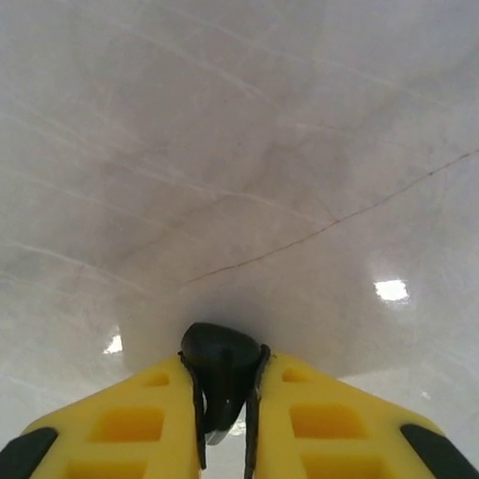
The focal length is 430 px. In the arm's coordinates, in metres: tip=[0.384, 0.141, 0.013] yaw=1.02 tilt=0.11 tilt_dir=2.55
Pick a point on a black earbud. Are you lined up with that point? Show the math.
Black earbud: at (221, 362)
Going straight down, the gripper lands at: (225, 380)
Gap right in the picture ≈ -0.001 m
Gap up in the picture ≈ 0.012 m
Picture right, in the arm's axes = (cos(yaw), sin(yaw)) = (cos(1.02), sin(1.02)) = (0.523, 0.852)
Picture up, in the arm's axes = (-sin(yaw), cos(yaw)) = (-0.852, 0.523)
Move = gap right * picture right + gap up * picture up = -0.001 * (0.523, 0.852) + 0.012 * (-0.852, 0.523) = (-0.011, 0.005) m
Target = tip + move = (0.384, 0.141) + (-0.011, 0.005) = (0.373, 0.146) m
Length of the move = sqrt((-0.011)^2 + 0.005^2) = 0.012 m
Lined up (within 0.02 m)? 0.012 < 0.02, so yes
